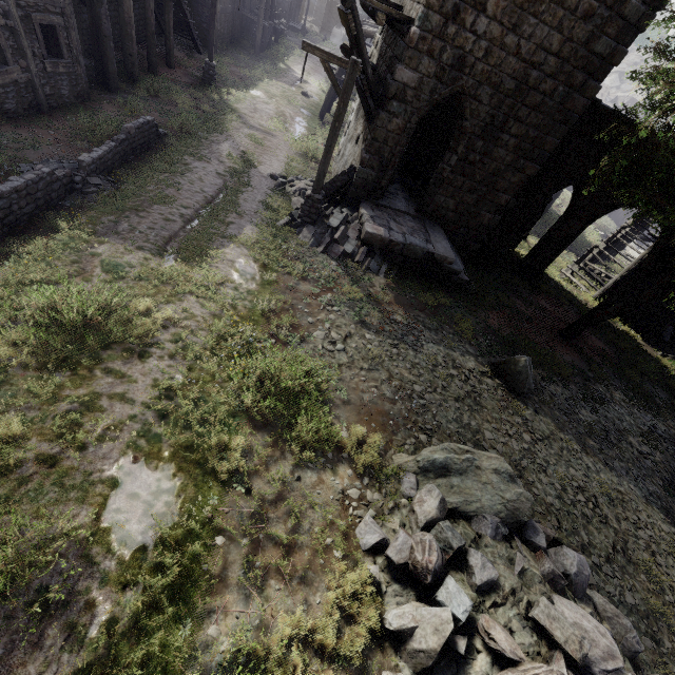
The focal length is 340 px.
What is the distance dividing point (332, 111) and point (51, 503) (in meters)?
30.5

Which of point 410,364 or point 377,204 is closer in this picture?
point 410,364

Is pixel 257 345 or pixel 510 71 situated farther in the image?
pixel 510 71

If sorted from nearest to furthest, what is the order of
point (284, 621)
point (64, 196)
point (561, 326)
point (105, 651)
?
point (105, 651) < point (284, 621) < point (64, 196) < point (561, 326)

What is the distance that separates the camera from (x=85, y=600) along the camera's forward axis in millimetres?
3400

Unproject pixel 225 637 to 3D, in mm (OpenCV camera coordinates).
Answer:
(-1219, 3258, 3664)

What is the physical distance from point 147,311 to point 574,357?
1370 centimetres

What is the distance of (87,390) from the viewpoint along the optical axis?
4.97 metres

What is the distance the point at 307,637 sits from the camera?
12.4 feet

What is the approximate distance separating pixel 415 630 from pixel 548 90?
543 inches

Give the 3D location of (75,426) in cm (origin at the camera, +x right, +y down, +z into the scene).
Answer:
(-354, 120, 455)

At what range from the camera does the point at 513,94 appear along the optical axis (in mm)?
10305

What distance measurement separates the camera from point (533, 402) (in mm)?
9195

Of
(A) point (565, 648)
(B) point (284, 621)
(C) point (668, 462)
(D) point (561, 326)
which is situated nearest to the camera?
(B) point (284, 621)

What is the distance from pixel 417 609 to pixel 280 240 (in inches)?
356

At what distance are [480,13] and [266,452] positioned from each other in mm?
12045

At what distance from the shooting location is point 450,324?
10.6 metres

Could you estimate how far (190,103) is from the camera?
53.2ft

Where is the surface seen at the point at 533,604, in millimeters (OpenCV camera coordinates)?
(2618, 3577, 4516)

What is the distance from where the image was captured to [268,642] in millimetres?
3658

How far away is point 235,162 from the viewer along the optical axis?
13203 mm

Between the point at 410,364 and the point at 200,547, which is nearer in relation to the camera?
the point at 200,547

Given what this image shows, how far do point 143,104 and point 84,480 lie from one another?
50.7 ft
